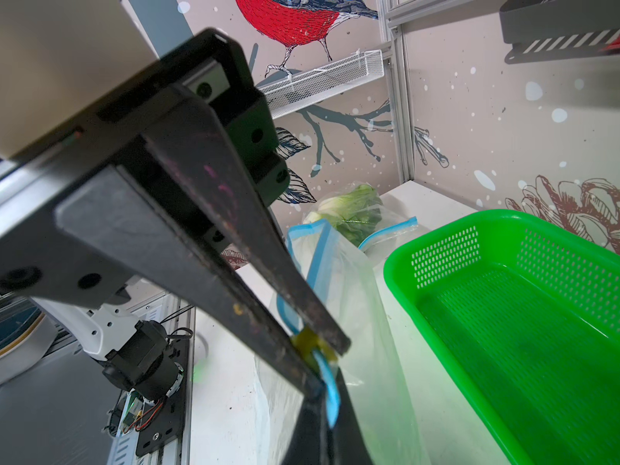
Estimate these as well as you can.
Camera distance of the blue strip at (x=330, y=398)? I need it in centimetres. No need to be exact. 7 cm
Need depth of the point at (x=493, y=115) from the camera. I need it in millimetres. 542 mm
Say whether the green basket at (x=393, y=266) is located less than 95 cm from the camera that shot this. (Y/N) Y
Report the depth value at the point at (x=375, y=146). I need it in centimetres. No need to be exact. 81 cm
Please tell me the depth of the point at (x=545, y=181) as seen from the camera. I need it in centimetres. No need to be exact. 49 cm
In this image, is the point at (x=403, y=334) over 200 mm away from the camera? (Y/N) Y
